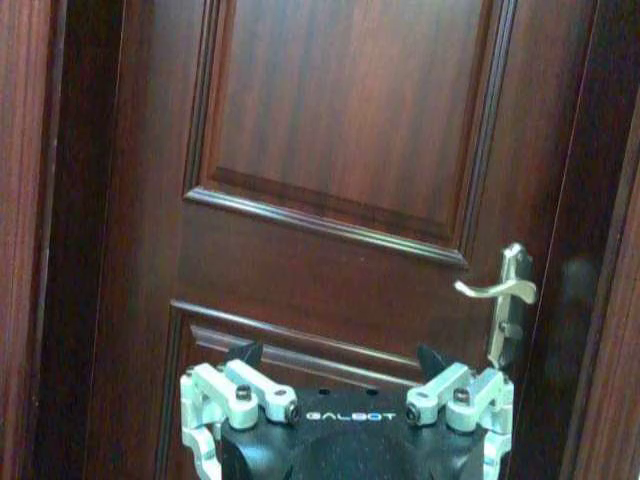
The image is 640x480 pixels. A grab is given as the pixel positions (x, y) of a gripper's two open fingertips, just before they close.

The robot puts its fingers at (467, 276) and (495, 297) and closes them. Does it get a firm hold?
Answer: No

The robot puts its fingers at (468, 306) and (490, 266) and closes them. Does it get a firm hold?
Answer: Yes

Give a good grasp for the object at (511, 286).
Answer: [[484, 301], [486, 271]]

